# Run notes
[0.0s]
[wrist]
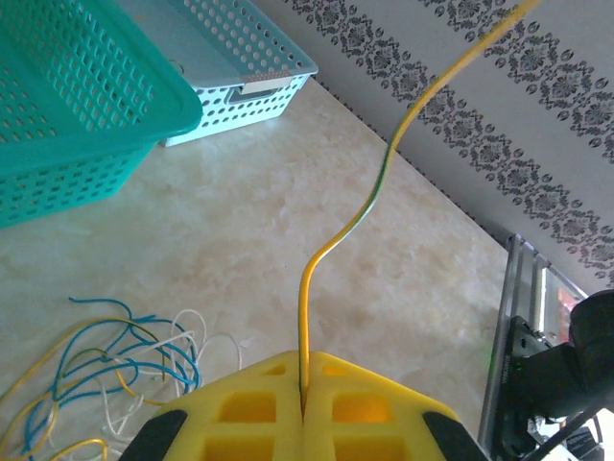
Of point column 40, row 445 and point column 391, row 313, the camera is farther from point column 391, row 313.
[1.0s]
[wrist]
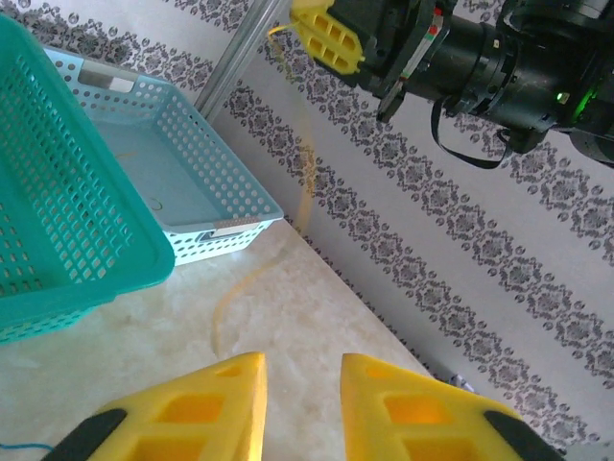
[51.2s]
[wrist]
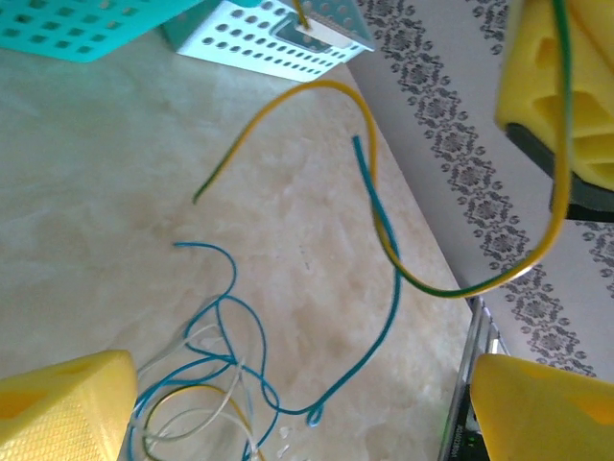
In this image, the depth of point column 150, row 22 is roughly 181 millimeters.
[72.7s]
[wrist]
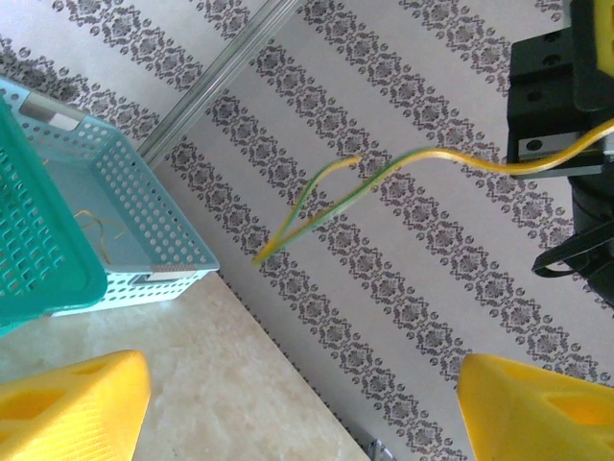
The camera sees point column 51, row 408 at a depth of 65 millimeters.
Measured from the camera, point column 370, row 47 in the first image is 637 millimeters away.
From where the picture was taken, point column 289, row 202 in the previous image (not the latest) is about 314 millimeters away.
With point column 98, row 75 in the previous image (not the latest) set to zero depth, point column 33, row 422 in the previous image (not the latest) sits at -154 millimeters.
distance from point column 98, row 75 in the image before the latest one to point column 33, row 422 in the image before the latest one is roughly 209 millimeters
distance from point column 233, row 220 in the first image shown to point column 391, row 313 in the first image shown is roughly 184 millimeters
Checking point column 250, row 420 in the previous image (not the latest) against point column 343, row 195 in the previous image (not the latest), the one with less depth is point column 250, row 420 in the previous image (not the latest).
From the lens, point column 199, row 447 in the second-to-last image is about 179 millimeters away.
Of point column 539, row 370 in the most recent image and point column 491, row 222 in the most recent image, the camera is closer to point column 539, row 370 in the most recent image.
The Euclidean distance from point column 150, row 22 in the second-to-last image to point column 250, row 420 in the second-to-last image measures 211 millimeters.
